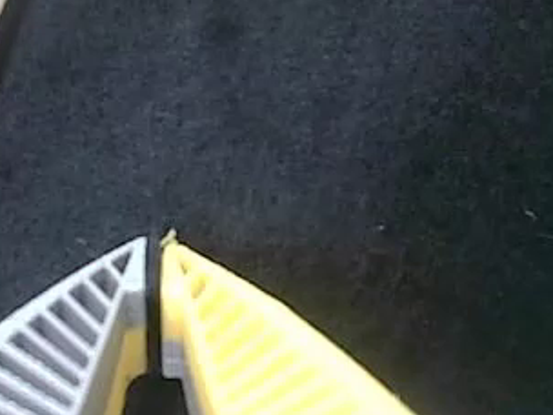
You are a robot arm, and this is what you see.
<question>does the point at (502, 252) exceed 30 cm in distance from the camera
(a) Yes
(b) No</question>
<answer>(b) No</answer>
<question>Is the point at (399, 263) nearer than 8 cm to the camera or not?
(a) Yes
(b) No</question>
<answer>(b) No</answer>
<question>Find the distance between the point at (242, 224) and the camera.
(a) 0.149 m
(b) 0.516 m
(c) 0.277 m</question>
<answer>(a) 0.149 m</answer>
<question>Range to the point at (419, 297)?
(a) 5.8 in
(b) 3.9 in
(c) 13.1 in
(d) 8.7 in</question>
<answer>(a) 5.8 in</answer>
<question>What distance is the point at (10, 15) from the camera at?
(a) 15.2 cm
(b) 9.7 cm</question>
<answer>(a) 15.2 cm</answer>
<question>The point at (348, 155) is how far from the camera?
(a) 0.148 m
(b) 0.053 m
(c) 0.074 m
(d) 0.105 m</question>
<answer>(a) 0.148 m</answer>
